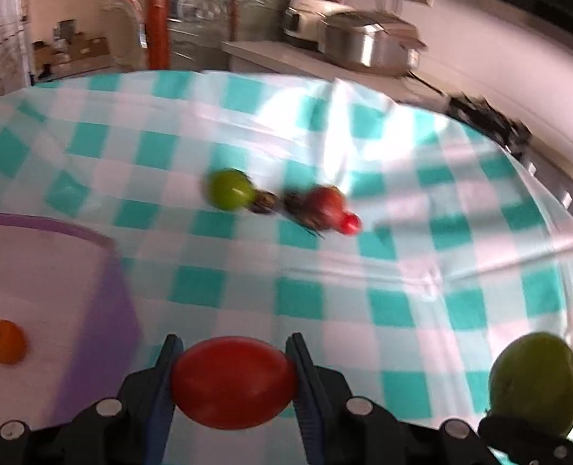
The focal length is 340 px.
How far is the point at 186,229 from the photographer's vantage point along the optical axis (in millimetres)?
423

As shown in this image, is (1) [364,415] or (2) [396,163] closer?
(1) [364,415]

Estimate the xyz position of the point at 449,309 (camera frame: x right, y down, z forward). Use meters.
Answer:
(0.214, 0.093, 0.389)

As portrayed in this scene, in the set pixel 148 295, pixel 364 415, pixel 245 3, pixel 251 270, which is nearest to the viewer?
pixel 364 415

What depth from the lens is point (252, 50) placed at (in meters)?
1.061

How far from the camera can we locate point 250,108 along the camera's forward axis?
1.587ft

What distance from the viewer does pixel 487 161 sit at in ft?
1.542

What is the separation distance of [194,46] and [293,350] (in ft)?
6.575

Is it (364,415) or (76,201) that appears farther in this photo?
(76,201)

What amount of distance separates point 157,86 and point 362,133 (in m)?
0.328

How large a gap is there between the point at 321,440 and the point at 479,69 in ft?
4.258

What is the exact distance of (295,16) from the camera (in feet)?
3.676

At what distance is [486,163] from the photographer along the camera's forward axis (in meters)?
0.467

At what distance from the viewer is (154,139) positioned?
461 mm

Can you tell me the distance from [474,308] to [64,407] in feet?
1.443

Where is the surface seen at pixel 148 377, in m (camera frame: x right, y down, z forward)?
(-0.038, 0.041, 0.082)

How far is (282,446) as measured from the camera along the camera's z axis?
237 mm

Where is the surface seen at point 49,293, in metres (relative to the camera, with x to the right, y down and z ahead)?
(-0.244, 0.059, 0.281)

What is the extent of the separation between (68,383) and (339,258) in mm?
348

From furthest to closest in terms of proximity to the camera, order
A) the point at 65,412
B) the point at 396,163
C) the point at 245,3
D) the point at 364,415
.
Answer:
1. the point at 245,3
2. the point at 396,163
3. the point at 65,412
4. the point at 364,415

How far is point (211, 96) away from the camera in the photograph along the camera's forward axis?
1.538 ft

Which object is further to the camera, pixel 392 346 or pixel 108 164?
pixel 108 164

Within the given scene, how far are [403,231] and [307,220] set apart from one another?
5.43 inches
